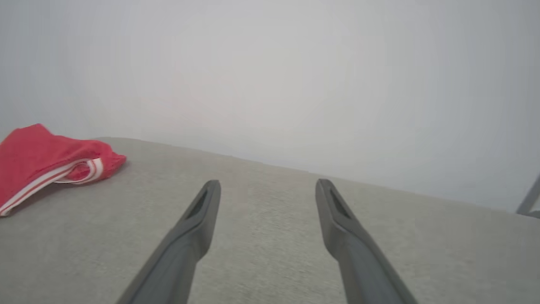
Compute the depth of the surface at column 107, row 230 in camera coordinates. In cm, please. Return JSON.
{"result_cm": 27.5}

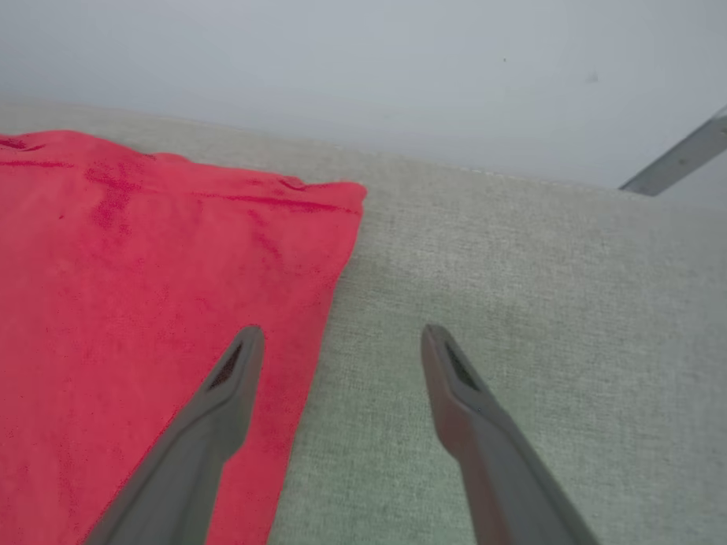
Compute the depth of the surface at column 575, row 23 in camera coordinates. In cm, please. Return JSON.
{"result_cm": 24.7}

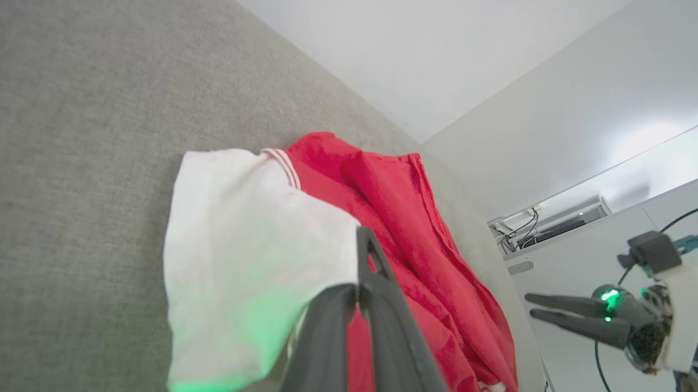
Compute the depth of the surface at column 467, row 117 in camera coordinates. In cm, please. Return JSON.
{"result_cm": 80.2}

